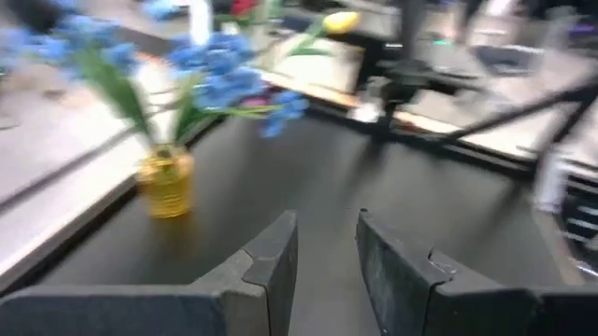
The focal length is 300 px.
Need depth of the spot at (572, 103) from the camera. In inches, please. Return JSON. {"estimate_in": 24.9}
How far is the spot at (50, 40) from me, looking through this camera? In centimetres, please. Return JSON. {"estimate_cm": 26.2}
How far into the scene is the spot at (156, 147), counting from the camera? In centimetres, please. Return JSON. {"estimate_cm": 40.2}
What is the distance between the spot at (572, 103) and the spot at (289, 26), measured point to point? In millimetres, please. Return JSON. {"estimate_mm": 823}
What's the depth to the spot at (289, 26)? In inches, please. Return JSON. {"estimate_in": 41.2}
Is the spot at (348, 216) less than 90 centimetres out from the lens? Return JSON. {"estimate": true}
